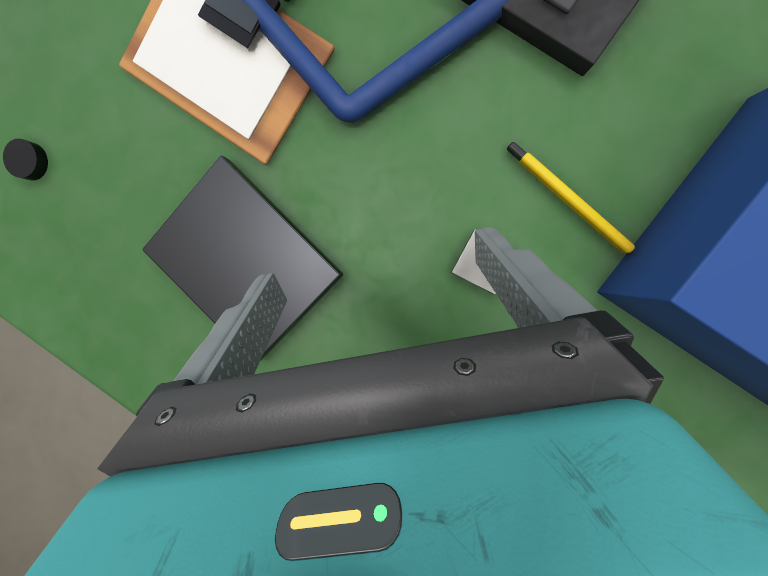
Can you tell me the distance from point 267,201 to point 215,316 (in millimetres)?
137

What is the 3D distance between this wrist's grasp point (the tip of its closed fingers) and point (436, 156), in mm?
188

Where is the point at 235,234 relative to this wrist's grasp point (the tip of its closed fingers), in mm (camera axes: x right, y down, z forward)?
(-153, -45, 137)

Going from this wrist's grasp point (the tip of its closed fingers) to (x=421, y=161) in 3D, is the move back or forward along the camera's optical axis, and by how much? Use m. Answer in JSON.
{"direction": "forward", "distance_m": 0.130}

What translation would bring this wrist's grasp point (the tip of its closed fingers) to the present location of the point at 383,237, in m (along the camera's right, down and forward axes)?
(0.005, -0.043, 0.139)

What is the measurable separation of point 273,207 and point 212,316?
0.137m

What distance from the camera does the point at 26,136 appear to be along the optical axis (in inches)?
12.62

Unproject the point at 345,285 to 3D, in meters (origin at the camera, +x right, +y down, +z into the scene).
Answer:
(-0.042, -0.003, 0.299)

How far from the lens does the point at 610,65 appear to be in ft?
0.856

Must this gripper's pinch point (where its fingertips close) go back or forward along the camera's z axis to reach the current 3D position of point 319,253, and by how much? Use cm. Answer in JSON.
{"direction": "forward", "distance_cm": 13.1}

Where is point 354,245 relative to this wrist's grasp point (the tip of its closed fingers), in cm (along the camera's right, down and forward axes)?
(-2.7, -3.4, 14.3)

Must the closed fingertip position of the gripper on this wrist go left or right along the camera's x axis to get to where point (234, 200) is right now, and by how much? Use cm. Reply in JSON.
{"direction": "left", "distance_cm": 15.2}

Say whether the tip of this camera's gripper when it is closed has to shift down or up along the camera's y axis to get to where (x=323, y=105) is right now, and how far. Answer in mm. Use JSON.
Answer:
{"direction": "up", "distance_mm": 181}

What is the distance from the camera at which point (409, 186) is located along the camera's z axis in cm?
28.5

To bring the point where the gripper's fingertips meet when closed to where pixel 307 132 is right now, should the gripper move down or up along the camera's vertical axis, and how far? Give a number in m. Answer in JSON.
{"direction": "up", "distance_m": 0.155}

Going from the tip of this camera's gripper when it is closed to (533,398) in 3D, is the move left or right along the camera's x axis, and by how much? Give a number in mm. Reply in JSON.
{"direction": "right", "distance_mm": 33}

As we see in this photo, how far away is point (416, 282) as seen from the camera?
292 millimetres

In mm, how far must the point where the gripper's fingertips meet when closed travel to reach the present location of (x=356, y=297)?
150

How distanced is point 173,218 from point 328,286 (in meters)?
0.185

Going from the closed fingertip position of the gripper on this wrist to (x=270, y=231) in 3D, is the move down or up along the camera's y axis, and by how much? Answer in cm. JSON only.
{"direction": "up", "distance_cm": 4.8}
